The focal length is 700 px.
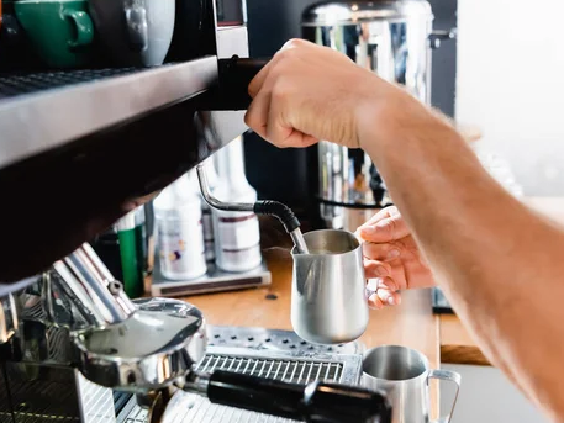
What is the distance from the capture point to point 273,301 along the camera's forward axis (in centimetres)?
124

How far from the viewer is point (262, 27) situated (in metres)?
1.64

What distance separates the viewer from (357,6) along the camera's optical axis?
126cm

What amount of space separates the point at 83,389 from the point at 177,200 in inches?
24.8

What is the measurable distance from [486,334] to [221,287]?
0.86 m

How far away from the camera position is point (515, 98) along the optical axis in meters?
1.68

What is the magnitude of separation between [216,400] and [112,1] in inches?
10.8

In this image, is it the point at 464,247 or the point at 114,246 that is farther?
the point at 114,246

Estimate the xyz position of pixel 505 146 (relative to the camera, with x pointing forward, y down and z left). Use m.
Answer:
(1.71, -0.16, -0.54)

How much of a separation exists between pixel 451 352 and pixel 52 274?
868mm

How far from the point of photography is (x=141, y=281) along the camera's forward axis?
4.21 feet

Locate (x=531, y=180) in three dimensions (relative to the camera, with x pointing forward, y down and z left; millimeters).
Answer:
(1711, -75, -606)

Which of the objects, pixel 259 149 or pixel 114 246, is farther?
pixel 259 149

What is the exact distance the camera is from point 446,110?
5.49 ft

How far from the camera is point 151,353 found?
440mm

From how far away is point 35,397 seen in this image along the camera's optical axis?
60 cm

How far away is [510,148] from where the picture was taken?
171cm

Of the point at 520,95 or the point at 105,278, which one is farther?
the point at 520,95

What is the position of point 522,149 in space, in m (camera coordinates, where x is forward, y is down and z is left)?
(1.70, -0.15, -0.58)

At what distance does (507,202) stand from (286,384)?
0.19 metres

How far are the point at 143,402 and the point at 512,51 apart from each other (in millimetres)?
1421

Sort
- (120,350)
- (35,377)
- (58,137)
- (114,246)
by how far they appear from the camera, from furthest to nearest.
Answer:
(114,246), (35,377), (120,350), (58,137)

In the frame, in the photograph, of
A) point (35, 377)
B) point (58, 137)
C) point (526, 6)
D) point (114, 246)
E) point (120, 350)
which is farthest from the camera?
point (526, 6)
